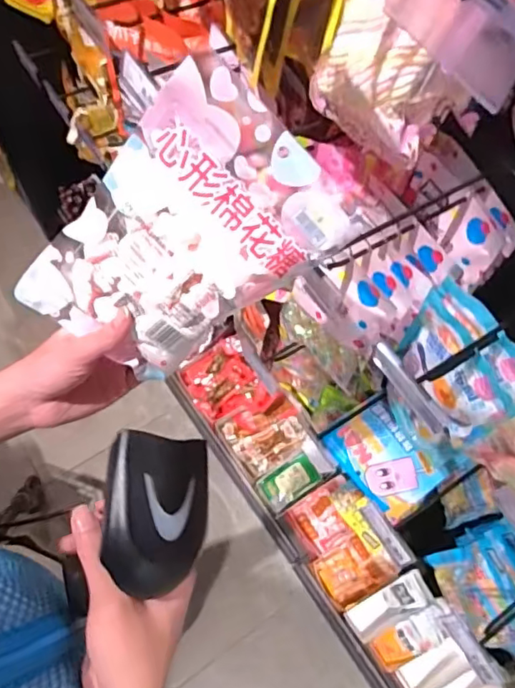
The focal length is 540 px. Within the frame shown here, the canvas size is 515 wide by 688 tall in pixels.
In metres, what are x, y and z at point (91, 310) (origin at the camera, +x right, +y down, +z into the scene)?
(-0.138, -0.025, 0.444)

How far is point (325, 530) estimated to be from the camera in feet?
3.975

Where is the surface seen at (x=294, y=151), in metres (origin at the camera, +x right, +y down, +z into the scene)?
(0.024, -0.127, 0.373)

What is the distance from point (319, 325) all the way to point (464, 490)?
0.445 meters

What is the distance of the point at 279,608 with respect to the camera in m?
1.266

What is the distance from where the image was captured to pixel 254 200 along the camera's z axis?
39.2 cm

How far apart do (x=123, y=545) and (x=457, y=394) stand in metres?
0.439

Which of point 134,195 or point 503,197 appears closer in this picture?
point 134,195

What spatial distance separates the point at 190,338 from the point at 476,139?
45.6 centimetres

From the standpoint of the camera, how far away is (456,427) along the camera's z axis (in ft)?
2.143

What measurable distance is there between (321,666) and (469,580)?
552 mm

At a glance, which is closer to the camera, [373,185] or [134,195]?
[134,195]

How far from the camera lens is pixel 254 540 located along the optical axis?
1.331 metres

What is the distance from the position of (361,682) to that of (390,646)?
0.173 meters

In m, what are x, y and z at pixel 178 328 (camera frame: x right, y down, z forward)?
(-0.063, -0.009, 0.427)

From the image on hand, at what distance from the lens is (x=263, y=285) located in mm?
417

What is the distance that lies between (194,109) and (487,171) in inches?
17.69

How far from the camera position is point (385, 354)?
0.540 metres

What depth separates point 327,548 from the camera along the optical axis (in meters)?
1.188

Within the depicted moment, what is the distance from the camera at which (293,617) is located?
125.4 centimetres
